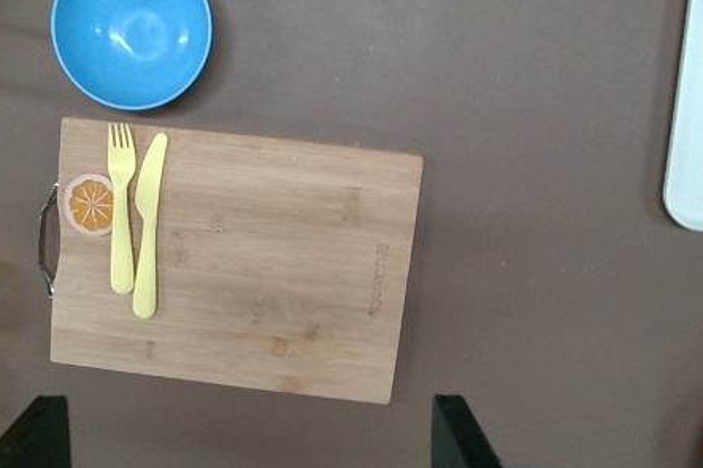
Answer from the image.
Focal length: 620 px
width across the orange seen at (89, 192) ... 0.05 m
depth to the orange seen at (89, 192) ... 0.56 m
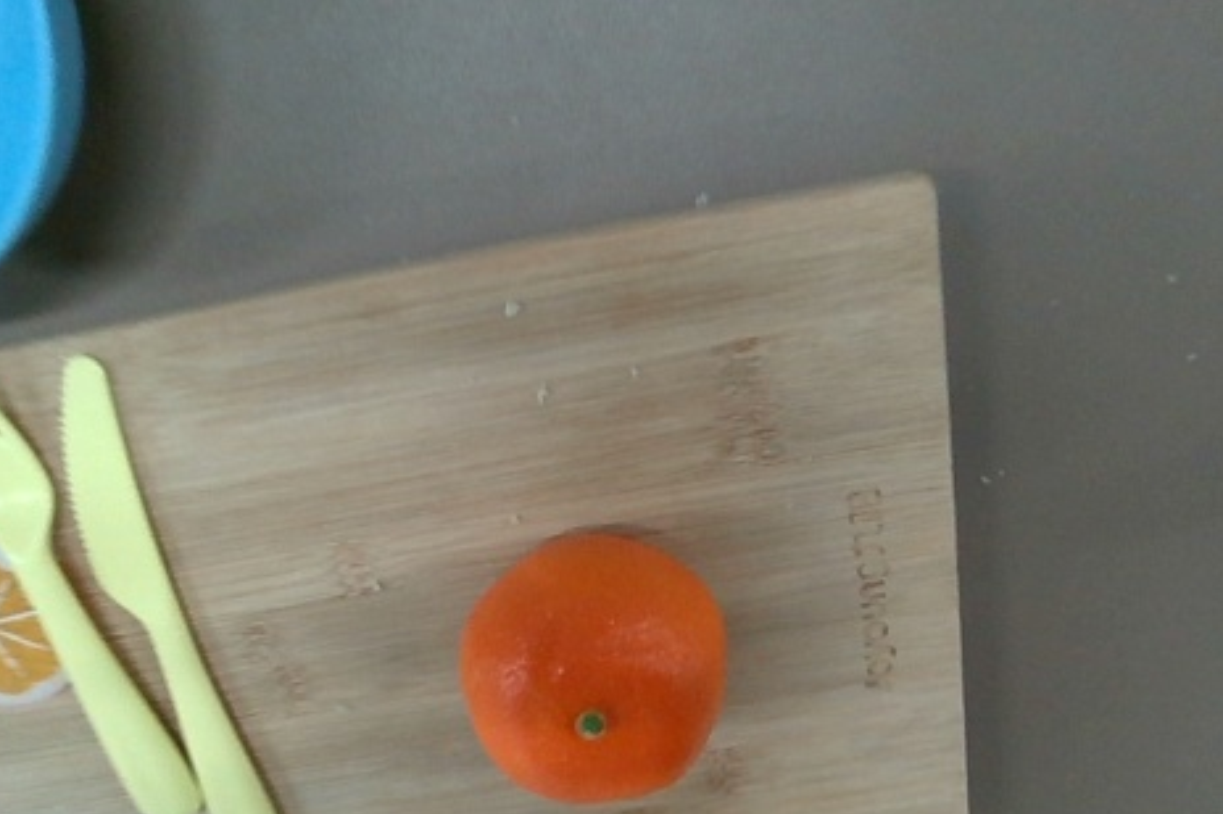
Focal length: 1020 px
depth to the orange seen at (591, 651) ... 0.26 m
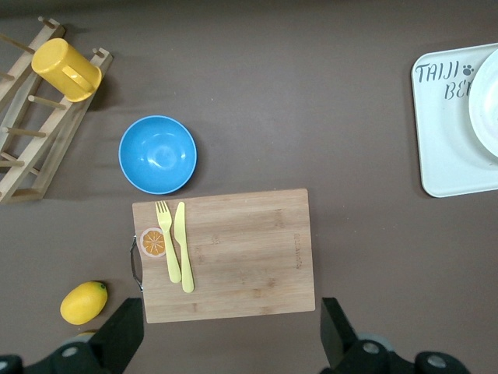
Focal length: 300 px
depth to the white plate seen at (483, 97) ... 0.56 m
